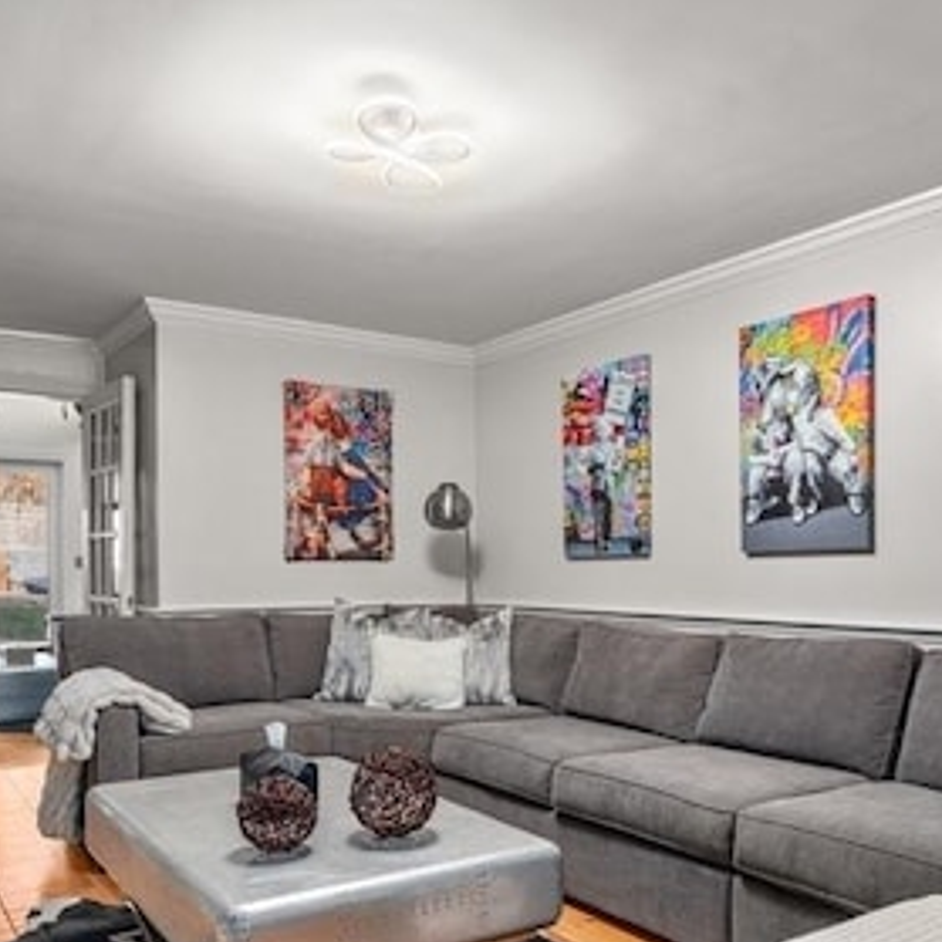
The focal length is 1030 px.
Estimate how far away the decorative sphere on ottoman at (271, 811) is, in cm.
214.6
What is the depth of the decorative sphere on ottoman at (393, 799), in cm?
224.0
